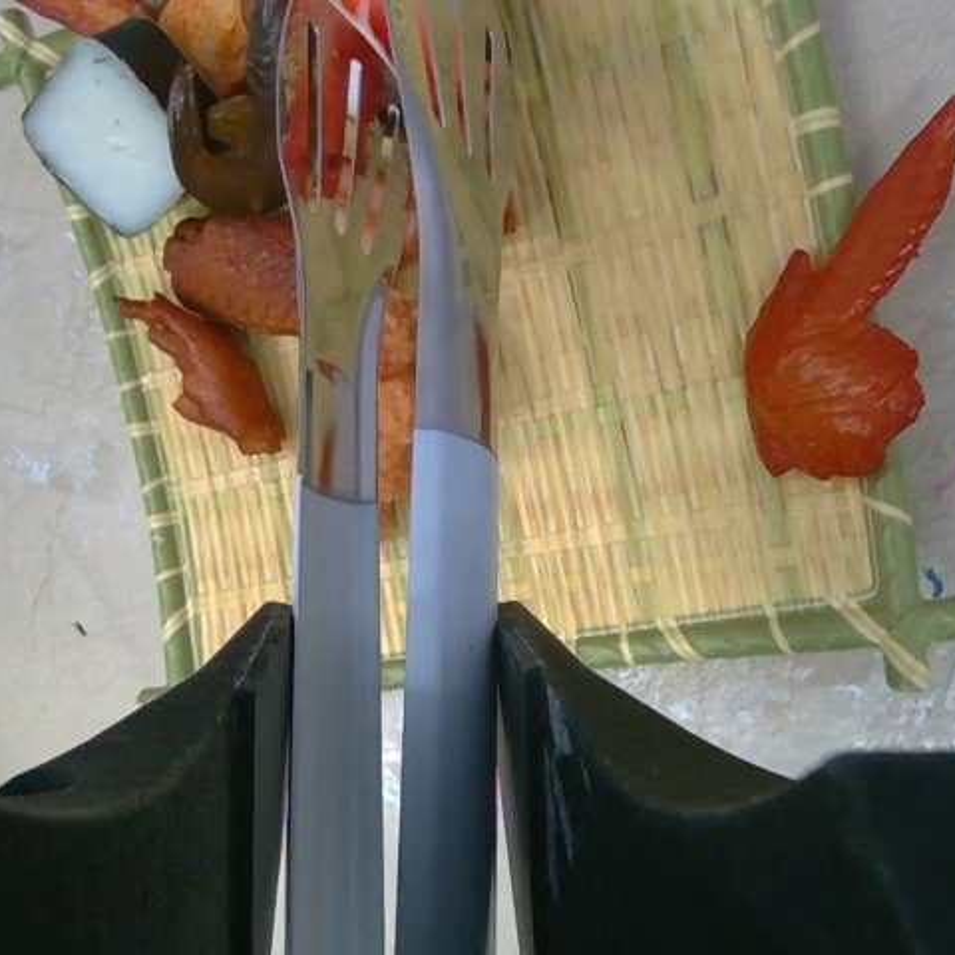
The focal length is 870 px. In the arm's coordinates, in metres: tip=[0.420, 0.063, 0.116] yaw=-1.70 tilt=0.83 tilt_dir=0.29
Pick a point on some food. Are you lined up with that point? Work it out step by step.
Food: at (223, 402)
Where the gripper would land if it went straight down: (394, 642)
Gap right in the picture ≈ -0.087 m
Gap up in the picture ≈ 0.044 m
Picture right, in the arm's axes = (cos(yaw), sin(yaw)) = (cos(-1.70), sin(-1.70)) = (-0.129, -0.992)
Picture up, in the arm's axes = (-sin(yaw), cos(yaw)) = (0.992, -0.129)
Move = gap right · picture right + gap up · picture up = -0.087 · (-0.129, -0.992) + 0.044 · (0.992, -0.129) = (0.055, 0.081) m
New position = tip + move = (0.420, 0.063) + (0.055, 0.081) = (0.475, 0.144) m
Distance to move = √(0.055² + 0.081²) = 0.098 m
Lined up (within 0.02 m)? 0.098 ≥ 0.02, so no
